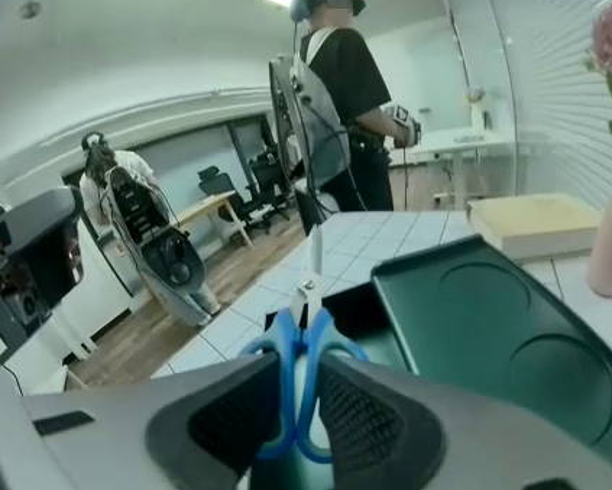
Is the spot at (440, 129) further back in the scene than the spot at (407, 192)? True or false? true
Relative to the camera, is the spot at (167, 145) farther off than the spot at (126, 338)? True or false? true
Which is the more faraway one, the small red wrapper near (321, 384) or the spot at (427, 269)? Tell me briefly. I can't spot any small red wrapper.
